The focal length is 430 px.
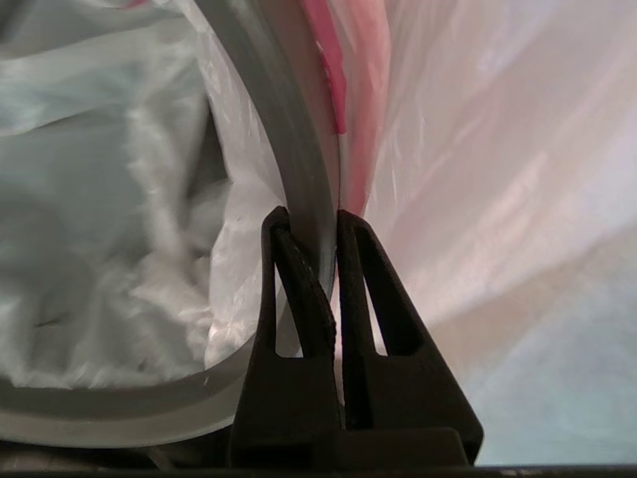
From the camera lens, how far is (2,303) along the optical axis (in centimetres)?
20.1

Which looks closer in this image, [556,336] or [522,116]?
[522,116]

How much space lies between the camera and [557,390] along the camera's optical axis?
0.630 metres

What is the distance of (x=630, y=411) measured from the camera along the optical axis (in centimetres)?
64.6

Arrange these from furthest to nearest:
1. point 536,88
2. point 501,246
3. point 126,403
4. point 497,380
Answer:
1. point 497,380
2. point 501,246
3. point 536,88
4. point 126,403

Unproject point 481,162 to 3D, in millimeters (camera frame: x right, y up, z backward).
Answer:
(150, 71, -405)

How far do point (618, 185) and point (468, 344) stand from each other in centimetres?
27.0

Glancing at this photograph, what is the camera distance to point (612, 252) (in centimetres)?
46.4

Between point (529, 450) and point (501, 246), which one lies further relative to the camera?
point (529, 450)

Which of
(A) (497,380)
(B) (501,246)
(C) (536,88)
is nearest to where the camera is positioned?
(C) (536,88)

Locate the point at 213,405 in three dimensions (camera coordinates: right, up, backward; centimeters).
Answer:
(-4.4, -7.0, -17.5)

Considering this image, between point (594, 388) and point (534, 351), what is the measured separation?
0.407 ft

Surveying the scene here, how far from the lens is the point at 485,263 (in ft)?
1.600

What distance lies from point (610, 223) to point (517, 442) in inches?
18.48

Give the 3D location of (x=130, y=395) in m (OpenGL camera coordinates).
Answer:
(-0.086, -0.072, -0.188)

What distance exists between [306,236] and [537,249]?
42.3cm

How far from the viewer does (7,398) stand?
188 millimetres

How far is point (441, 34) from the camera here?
0.339 meters

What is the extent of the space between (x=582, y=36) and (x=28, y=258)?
40.4 cm

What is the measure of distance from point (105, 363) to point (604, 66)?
40.5cm

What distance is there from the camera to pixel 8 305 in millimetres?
202

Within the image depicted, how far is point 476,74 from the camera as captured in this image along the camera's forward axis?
1.162 ft
